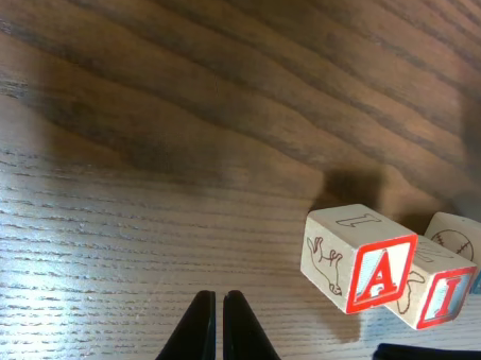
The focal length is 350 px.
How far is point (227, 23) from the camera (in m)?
0.107
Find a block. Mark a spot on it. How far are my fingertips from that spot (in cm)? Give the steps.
Where the fingertips would meet: pixel (213, 308), depth ≈ 9.5 cm
Block: pixel (359, 245), depth ≈ 12.0 cm
Forward = object depth − fingertip depth = 12.0 − 9.5 = 2.5 cm
Right of the fingertips ≈ 5.1 cm
Down from the fingertips ≈ -1.3 cm
Straight-line distance = √(forward² + right² + down²) = √(2.5² + 5.1² + (-1.3)²) = 5.8 cm
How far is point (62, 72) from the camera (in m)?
0.095
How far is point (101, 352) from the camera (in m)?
0.132
